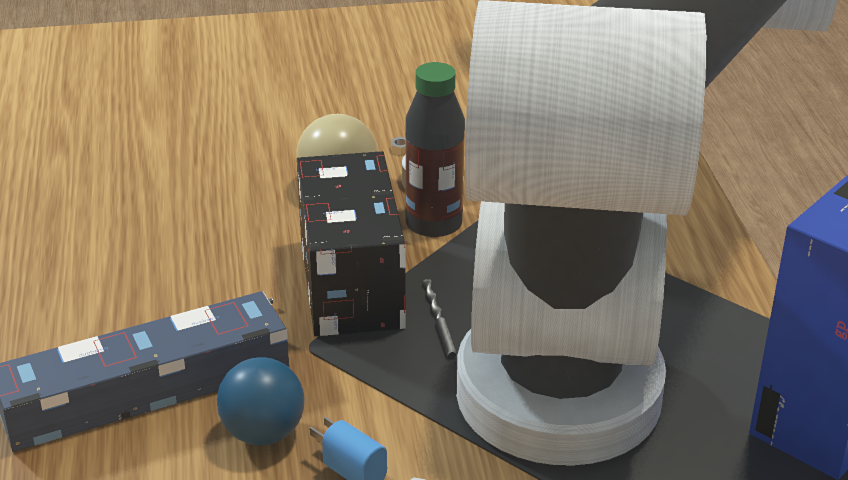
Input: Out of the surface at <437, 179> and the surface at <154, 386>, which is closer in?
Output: the surface at <154, 386>
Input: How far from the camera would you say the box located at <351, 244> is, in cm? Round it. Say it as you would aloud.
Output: one hundred centimetres
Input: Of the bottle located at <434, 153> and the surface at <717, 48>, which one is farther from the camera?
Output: the bottle located at <434, 153>
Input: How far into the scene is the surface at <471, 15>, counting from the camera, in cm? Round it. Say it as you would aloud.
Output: one hundred forty-five centimetres
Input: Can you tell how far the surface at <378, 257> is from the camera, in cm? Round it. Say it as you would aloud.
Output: one hundred centimetres
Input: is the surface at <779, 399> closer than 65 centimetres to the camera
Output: no
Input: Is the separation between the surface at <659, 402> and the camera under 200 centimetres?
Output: yes
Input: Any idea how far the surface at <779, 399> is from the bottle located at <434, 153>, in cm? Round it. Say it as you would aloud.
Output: thirty-two centimetres
